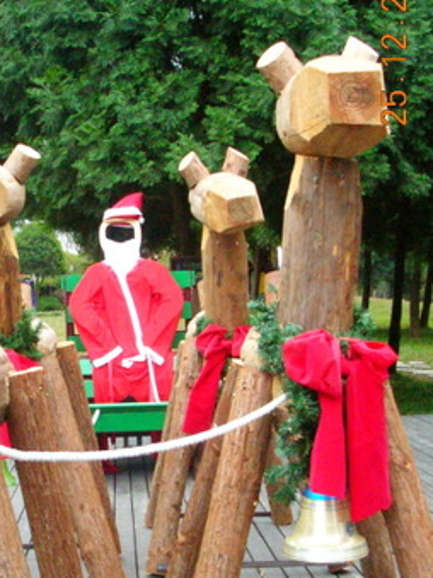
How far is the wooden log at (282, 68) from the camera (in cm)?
318.3
